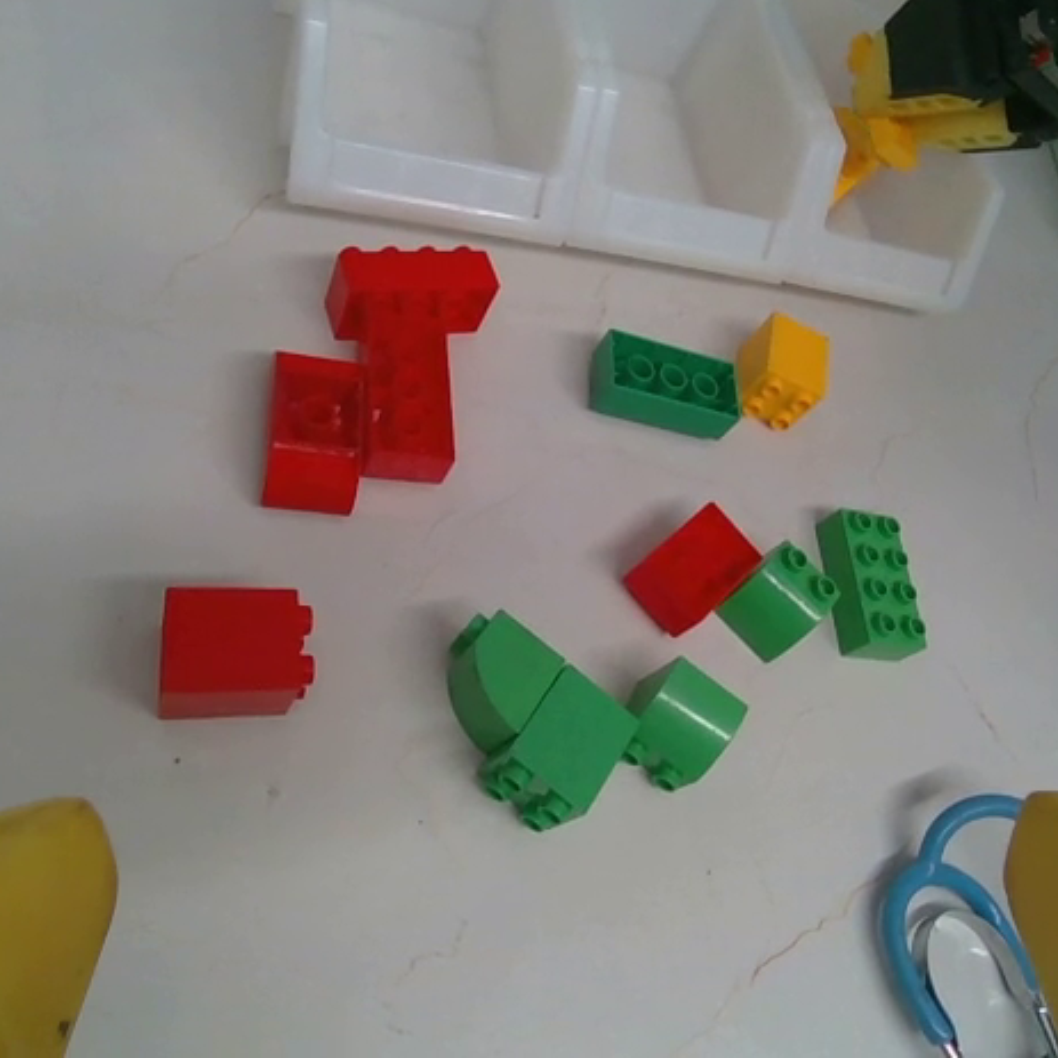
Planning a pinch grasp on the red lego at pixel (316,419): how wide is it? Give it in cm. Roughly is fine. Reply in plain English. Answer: The estimated width of the red lego at pixel (316,419) is 3 centimetres.
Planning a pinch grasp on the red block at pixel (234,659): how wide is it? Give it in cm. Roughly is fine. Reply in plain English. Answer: The estimated width of the red block at pixel (234,659) is 4 centimetres.
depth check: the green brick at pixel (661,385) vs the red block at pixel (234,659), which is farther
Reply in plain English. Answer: Comparing the green brick at pixel (661,385) with the red block at pixel (234,659), the object at greater depth is the green brick.
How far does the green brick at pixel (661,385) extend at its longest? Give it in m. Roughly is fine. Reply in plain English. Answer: Measured end to end, the green brick at pixel (661,385) is approximately 0.07 metres.
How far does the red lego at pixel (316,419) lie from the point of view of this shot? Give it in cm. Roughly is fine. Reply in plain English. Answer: The estimated depth of the red lego at pixel (316,419) from the camera is 32 centimetres.
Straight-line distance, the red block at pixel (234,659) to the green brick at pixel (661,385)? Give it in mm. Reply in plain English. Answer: The green brick at pixel (661,385) lies at a distance from the red block at pixel (234,659) of about 213 millimetres.
